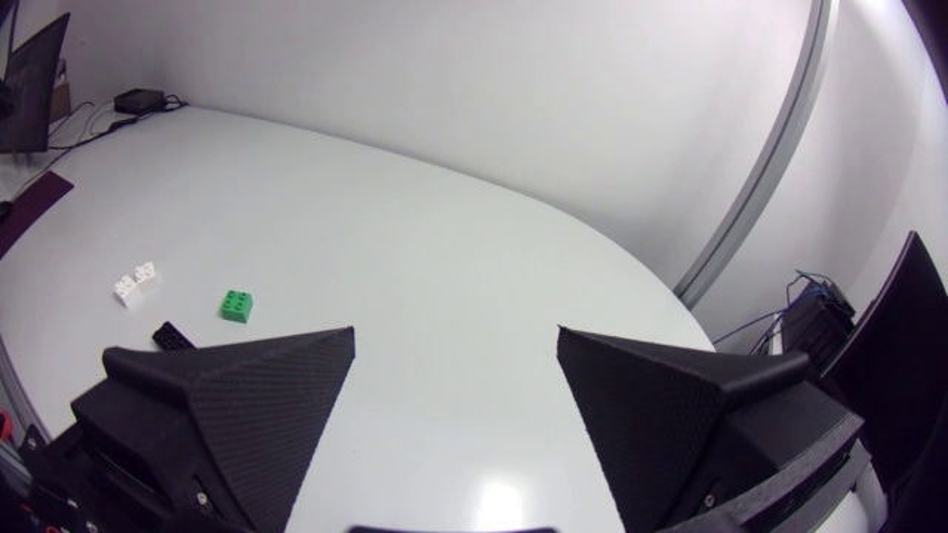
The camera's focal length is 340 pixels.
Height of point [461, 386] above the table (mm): 0
